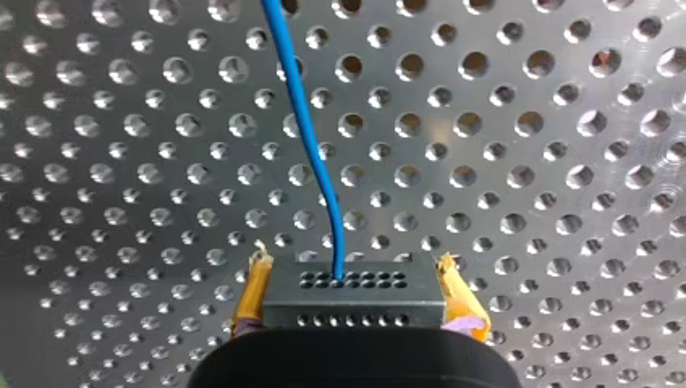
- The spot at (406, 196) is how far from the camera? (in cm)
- Approx. 18.5 cm.
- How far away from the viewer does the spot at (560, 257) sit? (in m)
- Approx. 0.192 m.
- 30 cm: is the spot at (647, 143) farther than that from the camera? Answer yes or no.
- No.
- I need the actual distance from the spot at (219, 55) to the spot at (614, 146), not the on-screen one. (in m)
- Approx. 0.138 m.
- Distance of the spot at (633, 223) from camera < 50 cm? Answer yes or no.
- Yes.
